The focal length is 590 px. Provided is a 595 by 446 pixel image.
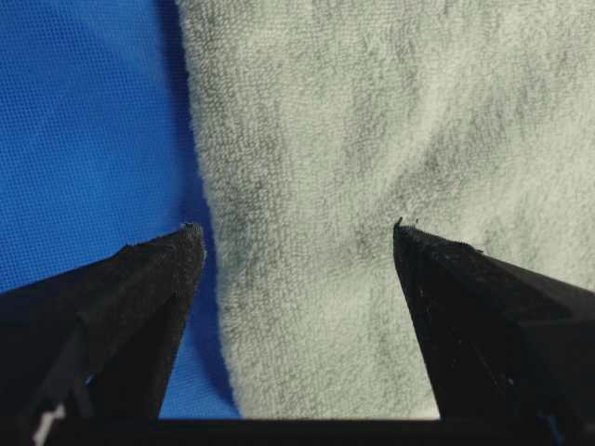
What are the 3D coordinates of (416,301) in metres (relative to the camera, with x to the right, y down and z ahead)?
(0.032, 0.021, 0.147)

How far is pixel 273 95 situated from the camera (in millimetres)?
223

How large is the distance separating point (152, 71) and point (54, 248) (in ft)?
0.245

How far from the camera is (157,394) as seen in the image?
0.127 meters

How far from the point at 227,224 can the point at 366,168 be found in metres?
0.062

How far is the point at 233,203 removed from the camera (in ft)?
0.737

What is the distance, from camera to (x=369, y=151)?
243 millimetres

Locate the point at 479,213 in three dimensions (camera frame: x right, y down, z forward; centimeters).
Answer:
(8.7, -0.3, 26.8)

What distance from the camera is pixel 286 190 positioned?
22.6 centimetres

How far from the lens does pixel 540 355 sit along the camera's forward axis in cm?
8.9

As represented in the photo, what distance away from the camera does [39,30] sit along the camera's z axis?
20.5 centimetres

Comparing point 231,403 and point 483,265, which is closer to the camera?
point 483,265

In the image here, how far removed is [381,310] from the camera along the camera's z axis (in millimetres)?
249

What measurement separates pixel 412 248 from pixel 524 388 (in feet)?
0.195

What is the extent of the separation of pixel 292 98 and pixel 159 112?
5.1cm

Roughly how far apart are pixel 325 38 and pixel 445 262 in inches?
5.27

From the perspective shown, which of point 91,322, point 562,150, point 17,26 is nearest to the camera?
point 91,322

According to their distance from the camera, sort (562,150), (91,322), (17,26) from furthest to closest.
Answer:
(562,150) → (17,26) → (91,322)

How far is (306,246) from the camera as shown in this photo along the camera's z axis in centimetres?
23.0

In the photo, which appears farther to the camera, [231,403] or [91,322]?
[231,403]

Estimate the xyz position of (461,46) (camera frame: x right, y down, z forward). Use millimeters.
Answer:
(76, -75, 258)

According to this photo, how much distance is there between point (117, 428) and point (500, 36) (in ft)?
0.811

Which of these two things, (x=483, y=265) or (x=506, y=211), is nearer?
(x=483, y=265)
